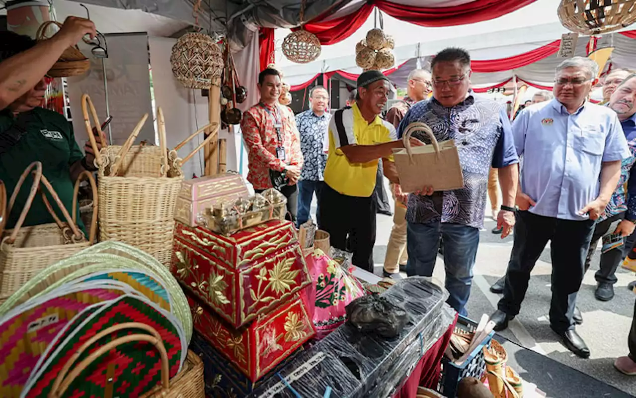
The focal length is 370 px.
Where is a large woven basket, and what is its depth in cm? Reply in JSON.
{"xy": [139, 188], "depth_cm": 102.1}
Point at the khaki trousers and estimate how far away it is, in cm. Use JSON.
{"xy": [397, 239], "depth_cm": 309.5}
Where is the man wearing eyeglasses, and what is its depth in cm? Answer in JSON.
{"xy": [562, 191], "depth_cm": 208.7}
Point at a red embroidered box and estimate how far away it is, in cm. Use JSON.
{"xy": [240, 268], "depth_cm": 92.8}
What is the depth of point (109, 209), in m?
1.020
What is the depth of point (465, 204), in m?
1.851
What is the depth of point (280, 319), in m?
1.014
